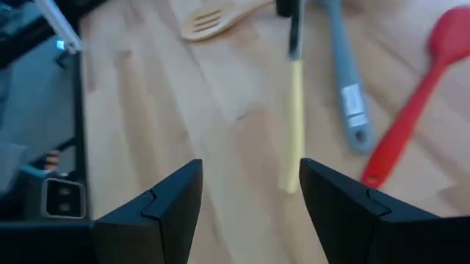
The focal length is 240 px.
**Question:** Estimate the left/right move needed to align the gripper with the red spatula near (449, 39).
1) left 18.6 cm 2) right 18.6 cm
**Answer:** 2

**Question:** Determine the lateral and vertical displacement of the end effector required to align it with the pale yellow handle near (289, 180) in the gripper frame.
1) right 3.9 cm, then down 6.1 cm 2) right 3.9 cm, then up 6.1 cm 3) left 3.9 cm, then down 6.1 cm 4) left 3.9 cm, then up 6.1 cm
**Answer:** 1

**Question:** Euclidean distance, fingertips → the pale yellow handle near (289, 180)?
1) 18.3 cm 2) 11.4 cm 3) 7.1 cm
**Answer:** 2

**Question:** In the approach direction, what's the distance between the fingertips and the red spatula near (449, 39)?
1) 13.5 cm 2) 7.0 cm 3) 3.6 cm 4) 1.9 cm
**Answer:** 1

